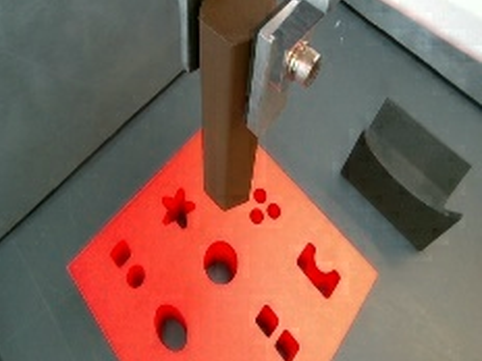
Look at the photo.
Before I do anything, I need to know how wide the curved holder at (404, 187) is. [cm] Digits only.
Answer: 14.7
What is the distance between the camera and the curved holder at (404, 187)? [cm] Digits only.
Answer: 37.3
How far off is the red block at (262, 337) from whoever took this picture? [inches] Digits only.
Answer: 12.2
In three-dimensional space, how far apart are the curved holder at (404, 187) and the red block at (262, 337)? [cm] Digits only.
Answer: 21.1
